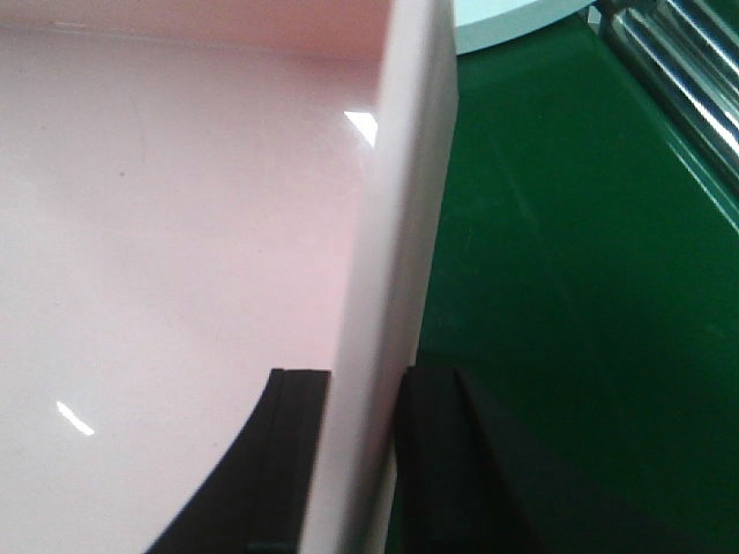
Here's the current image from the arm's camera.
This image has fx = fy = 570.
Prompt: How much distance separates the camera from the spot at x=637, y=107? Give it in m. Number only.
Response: 0.401

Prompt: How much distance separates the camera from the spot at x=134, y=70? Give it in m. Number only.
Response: 0.228

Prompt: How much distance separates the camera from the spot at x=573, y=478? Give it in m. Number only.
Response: 0.076

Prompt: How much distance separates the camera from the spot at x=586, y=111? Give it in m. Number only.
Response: 0.405

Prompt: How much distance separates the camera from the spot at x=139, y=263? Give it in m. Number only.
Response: 0.223

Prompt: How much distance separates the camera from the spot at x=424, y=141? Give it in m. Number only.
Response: 0.110

